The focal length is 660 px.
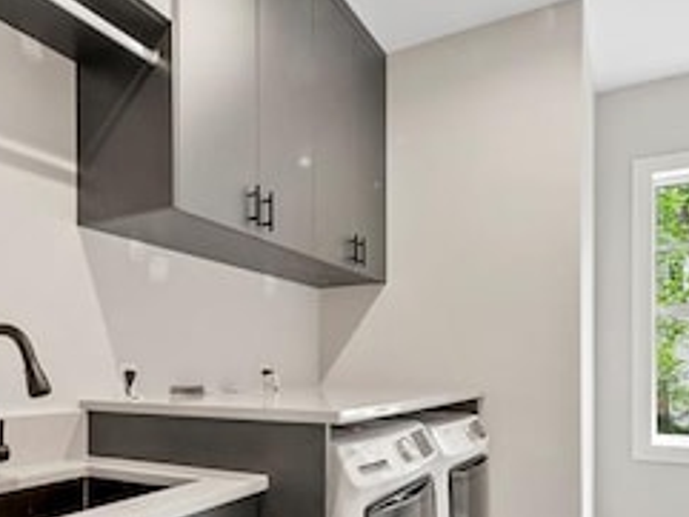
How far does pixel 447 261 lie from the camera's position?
3.07 metres

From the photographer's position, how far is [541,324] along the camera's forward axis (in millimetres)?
2824

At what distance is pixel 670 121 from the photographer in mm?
3782

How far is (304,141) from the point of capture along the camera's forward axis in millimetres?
2508

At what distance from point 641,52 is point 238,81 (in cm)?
226

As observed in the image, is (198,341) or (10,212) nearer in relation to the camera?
(10,212)

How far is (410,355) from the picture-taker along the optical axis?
3.08 meters

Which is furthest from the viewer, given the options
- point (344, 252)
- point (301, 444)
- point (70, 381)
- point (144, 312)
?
point (344, 252)

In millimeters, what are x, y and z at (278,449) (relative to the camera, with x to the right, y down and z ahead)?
(-163, 462, 1487)

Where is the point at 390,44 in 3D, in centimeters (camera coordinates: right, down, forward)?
(18, -94, 329)

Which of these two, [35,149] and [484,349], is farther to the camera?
[484,349]

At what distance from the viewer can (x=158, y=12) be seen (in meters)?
1.77

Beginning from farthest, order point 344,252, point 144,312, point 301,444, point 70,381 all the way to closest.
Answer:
point 344,252
point 144,312
point 70,381
point 301,444

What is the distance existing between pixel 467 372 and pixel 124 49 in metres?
1.92

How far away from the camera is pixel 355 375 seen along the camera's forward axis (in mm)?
3167

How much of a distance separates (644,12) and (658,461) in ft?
7.04

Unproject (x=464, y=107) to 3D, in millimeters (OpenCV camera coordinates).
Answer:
(501, -624, 3148)

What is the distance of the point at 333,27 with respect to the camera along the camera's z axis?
2.82 metres

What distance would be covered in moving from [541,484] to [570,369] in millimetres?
496

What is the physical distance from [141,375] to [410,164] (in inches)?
66.7

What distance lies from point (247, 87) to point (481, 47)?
1.38 meters

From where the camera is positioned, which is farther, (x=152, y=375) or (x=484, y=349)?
(x=484, y=349)

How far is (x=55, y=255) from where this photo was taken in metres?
1.81
